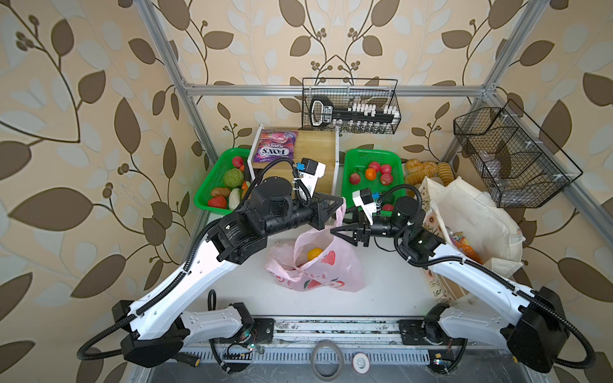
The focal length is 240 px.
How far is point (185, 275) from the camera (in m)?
0.395
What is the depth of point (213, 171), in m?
1.079
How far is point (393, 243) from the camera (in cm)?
58.8
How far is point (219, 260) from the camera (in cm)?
39.5
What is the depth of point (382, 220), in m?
0.619
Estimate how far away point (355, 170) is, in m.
1.169
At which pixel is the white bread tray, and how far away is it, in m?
(415, 170), 1.150 m
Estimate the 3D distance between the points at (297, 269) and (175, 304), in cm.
30.2
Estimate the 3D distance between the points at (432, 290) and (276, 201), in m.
0.725
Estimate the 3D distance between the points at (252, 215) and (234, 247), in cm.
6.8
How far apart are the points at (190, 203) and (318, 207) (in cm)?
75.5
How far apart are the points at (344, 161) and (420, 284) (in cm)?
60.0
